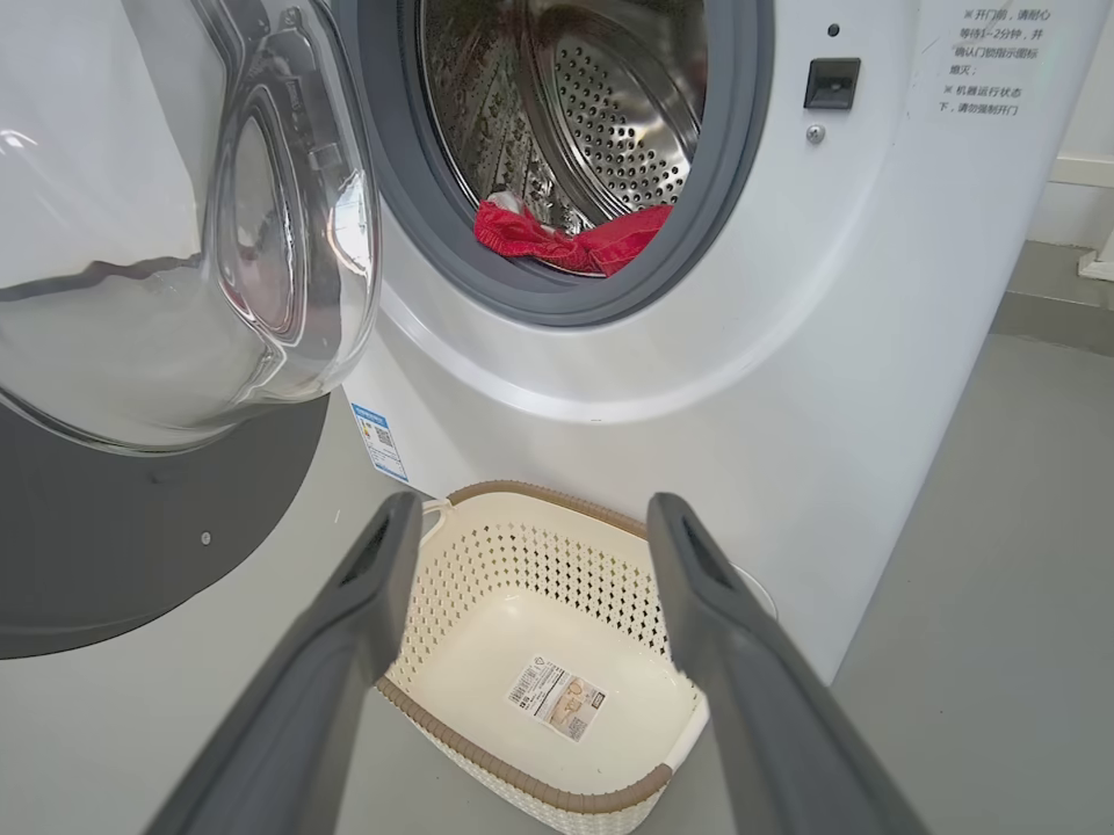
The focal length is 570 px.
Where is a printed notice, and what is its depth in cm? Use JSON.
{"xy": [555, 697], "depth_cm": 55.3}
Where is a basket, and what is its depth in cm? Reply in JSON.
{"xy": [534, 607], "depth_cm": 63.6}
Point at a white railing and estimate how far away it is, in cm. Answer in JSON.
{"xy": [1080, 166], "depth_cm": 86.9}
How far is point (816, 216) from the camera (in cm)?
30.6
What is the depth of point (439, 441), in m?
0.66
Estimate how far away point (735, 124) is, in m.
0.31
